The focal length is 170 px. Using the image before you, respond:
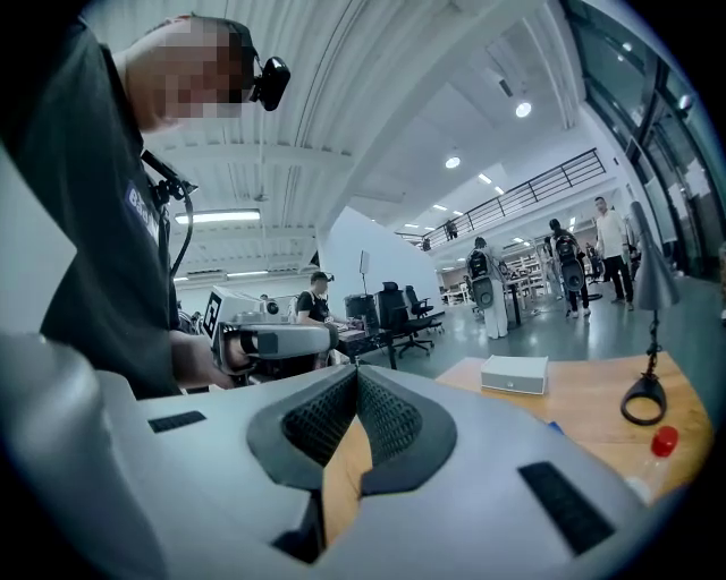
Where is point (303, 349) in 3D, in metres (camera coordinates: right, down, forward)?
(-0.055, 0.059, 0.149)

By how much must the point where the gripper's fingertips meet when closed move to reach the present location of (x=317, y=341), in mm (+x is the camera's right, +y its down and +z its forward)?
(-36, -1, 45)

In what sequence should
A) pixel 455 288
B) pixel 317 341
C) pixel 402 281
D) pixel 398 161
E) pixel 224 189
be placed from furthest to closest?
pixel 455 288
pixel 402 281
pixel 398 161
pixel 224 189
pixel 317 341

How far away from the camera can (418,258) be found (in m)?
4.487

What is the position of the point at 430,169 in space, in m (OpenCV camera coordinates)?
(1.425, -2.467, 3.081)

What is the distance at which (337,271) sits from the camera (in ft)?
10.545

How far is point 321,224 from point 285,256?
1968 millimetres

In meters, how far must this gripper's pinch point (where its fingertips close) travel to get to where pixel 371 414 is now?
0.033

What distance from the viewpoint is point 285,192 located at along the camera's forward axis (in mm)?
2228

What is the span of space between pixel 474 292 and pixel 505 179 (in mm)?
4279

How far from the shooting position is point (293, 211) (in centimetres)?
275.5

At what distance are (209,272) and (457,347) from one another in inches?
233.62

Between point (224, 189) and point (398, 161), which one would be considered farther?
point (398, 161)

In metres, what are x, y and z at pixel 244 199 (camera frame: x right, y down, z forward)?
(-1.784, -1.292, 2.115)

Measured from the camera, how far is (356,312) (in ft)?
10.249

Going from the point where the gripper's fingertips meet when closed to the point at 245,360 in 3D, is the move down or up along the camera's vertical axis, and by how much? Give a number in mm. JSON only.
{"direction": "down", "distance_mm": 34}

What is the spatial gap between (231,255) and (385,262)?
3913 mm

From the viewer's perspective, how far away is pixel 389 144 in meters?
1.452

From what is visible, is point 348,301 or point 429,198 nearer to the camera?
point 348,301

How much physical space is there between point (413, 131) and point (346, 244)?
2.365m

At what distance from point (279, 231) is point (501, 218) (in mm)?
6228

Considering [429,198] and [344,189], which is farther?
[429,198]

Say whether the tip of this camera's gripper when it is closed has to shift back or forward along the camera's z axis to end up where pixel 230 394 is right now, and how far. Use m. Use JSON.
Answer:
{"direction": "back", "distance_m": 0.051}

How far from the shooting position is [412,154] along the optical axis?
8.693 feet

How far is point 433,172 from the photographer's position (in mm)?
3191

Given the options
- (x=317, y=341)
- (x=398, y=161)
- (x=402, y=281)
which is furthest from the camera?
(x=402, y=281)

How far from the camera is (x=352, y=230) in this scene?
3529 millimetres
